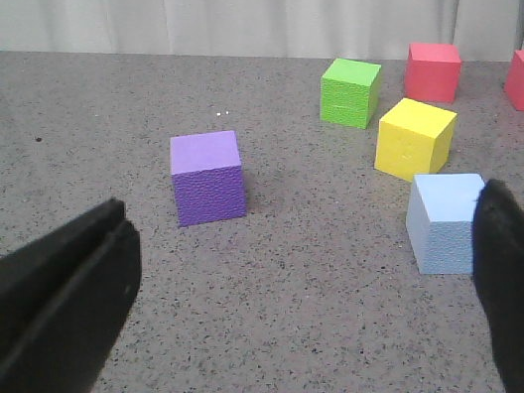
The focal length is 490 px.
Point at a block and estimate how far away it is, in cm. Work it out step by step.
Position in the image: (205, 167)
Opposite edges: (200, 134), (214, 221)
Size in the image = sqrt((214 - 200)^2 + (221 - 134)^2) = 88 px
Real size ≈ 8.1 cm
Depth = focal length * real size / size in the image = 490 * 8.1 / 88 = 45.1 cm
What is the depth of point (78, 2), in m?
0.723
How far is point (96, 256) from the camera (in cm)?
8.1
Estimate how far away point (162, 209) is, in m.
0.461
